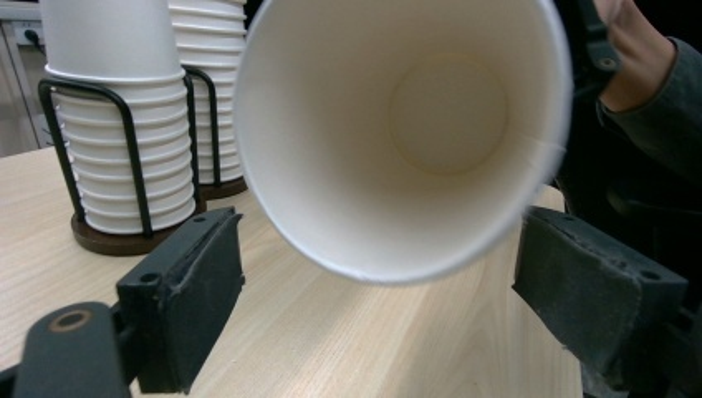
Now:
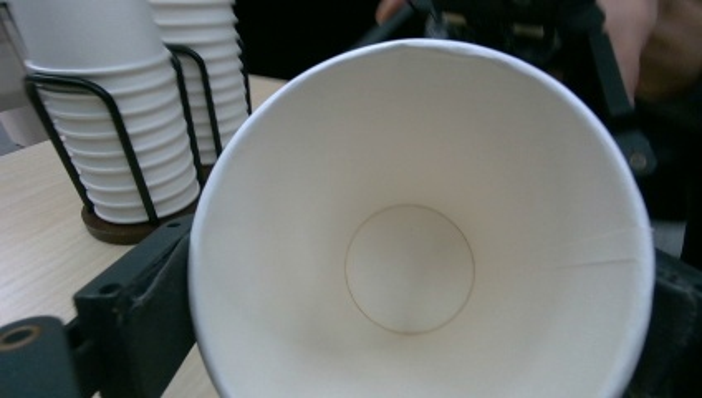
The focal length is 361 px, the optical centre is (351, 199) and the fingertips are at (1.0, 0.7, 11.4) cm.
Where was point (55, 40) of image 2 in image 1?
[79, 46]
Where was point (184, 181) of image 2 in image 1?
[182, 196]
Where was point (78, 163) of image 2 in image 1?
[79, 169]
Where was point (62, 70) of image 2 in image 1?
[80, 76]
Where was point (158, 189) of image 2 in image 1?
[156, 202]
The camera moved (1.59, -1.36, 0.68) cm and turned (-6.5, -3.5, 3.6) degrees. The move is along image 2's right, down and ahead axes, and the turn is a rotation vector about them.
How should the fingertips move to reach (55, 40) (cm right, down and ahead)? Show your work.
Same point in image 1: (79, 46)
Lens distortion: small
Corrected for the turn = (79, 46) rotated by (6.5, 3.5, -3.6) degrees = (89, 21)
Shift in x = 89 − 55 = 34 px
Pixels from centre = 89 − 351 = -262 px
Depth = (focal length × move right − pixels from centre × move ahead) ÷ shift = (361 × 1.59 − (-262) × 0.68) ÷ 34 = (573.99 − (-178.16)) ÷ 34 = 752.15 ÷ 34 = 22.1 cm
Right of the camera ≈ -18.3 cm
Down from the camera ≈ -9.8 cm
Offset = (right, down, depth) − fingertips = (-18.3, -9.8, 22.1) − (1.0, 0.7, 11.4) = (-19.3, -10.5, 10.7) cm
Is that point where the fingertips would close? no
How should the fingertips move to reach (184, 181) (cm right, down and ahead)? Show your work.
Same point in image 1: (182, 196)
Lens distortion: small
Corrected for the turn = (182, 196) rotated by (6.5, 3.5, -3.6) degrees = (206, 165)
Shift in x = 206 − 184 = 22 px
Pixels from centre = 206 − 351 = -145 px
Depth = (focal length × move right − pixels from centre × move ahead) ÷ shift = (361 × 1.59 − (-145) × 0.68) ÷ 22 = (573.99 − (-98.6)) ÷ 22 = 672.59 ÷ 22 = 30.6 cm
Right of the camera = (x − centre x) × depth ÷ focal length = (184 − 351) × 30.6 ÷ 361 = -14.2 cm
Down from the camera = (y − centre y) × depth ÷ focal length = (181 − 199) × 30.6 ÷ 361 = -1.5 cm
Offset = (right, down, depth) − fingertips = (-14.2, -1.5, 30.6) − (1.0, 0.7, 11.4) = (-15.2, -2.2, 19.2) cm
Is that point where the fingertips would close? no
